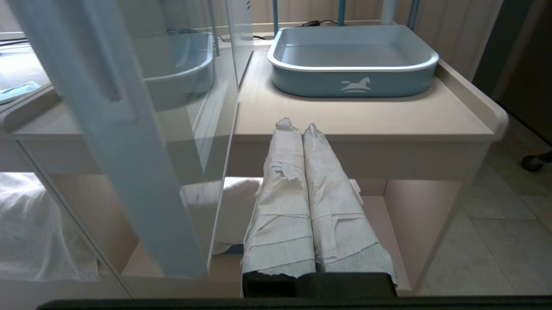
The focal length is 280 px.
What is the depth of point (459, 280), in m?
1.22
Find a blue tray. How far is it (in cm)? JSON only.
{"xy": [352, 60], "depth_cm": 72.6}
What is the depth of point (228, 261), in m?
0.83
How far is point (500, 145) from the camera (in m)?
1.81
